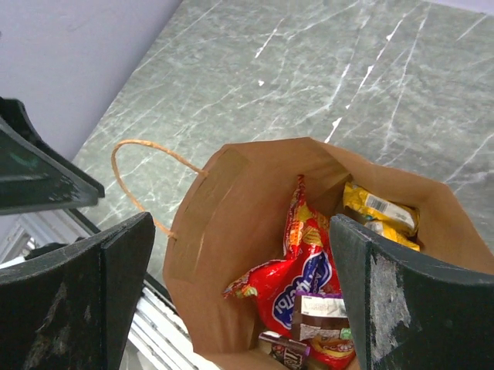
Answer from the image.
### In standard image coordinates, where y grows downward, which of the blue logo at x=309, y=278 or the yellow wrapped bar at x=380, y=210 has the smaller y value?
the yellow wrapped bar

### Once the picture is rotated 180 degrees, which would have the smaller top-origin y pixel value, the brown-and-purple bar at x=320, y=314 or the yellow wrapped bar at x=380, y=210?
the brown-and-purple bar

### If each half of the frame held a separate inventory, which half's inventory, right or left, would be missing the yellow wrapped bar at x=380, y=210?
left

